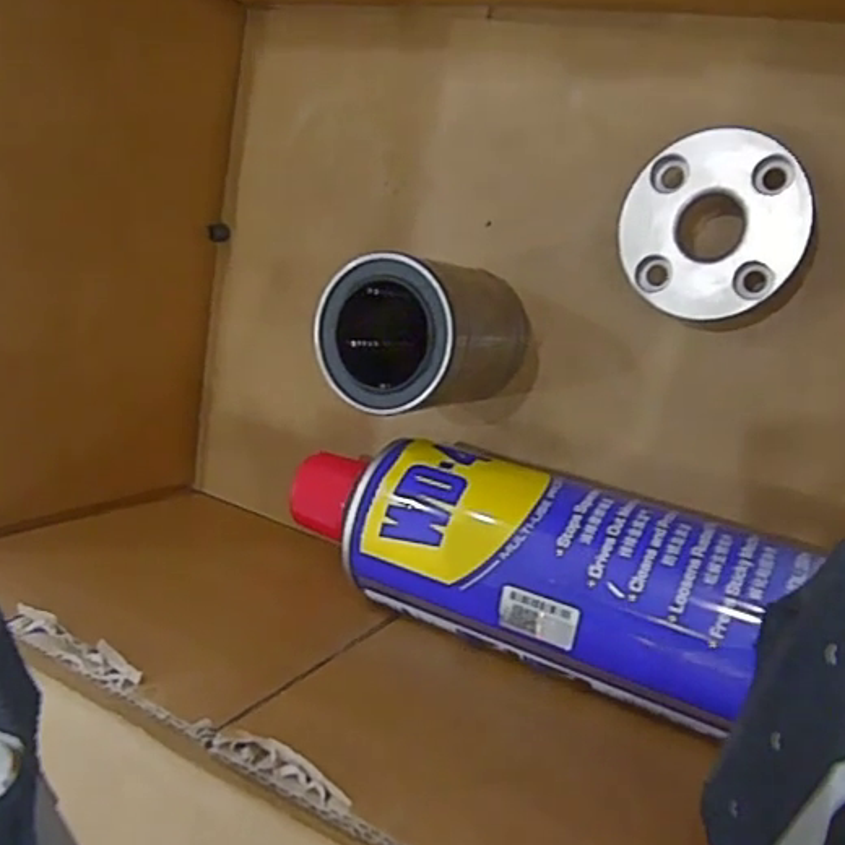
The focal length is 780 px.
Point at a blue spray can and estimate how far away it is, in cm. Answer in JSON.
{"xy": [628, 597], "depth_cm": 23.7}
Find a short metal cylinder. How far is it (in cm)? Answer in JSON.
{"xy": [403, 333], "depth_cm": 27.6}
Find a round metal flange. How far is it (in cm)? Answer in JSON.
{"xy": [715, 226], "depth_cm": 25.4}
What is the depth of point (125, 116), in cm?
29.3
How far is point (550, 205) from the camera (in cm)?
28.4
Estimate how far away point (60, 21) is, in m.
0.259
